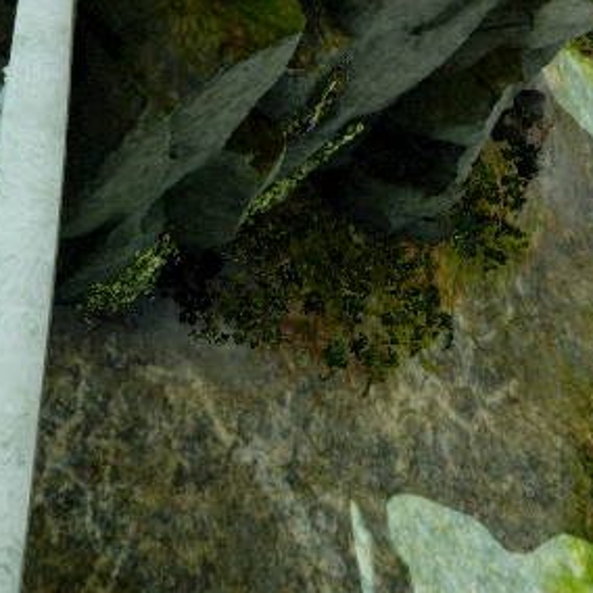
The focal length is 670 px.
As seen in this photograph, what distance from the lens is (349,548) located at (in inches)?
533

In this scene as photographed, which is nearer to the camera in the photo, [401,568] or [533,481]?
[401,568]

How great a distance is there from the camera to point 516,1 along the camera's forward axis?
10.9 m

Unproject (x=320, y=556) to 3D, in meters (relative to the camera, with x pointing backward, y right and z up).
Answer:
(-13.08, 0.28, -4.38)

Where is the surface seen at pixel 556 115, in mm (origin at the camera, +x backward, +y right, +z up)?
(-21975, 8079, 5876)

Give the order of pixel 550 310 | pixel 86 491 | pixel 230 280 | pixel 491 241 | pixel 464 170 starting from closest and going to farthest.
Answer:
pixel 86 491
pixel 230 280
pixel 464 170
pixel 491 241
pixel 550 310

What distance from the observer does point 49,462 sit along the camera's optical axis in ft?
34.8

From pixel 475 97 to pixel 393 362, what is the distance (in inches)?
228

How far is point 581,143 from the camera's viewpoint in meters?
23.2

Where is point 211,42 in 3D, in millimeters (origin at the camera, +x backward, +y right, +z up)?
(-6292, -833, 2536)

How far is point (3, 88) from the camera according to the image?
15.1ft

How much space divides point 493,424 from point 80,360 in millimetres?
9917

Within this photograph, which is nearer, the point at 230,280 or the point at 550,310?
the point at 230,280

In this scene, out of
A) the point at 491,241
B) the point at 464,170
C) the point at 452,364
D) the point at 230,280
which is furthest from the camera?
the point at 491,241

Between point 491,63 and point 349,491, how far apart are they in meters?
8.65

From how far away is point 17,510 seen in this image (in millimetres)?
2844

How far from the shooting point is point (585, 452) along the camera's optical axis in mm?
17853

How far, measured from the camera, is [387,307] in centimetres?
1571

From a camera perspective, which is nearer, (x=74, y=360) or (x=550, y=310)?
(x=74, y=360)

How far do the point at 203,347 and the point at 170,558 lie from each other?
11.7ft

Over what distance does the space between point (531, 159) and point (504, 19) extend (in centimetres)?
878

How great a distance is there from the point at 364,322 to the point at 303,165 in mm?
3939

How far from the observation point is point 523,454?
17112 mm
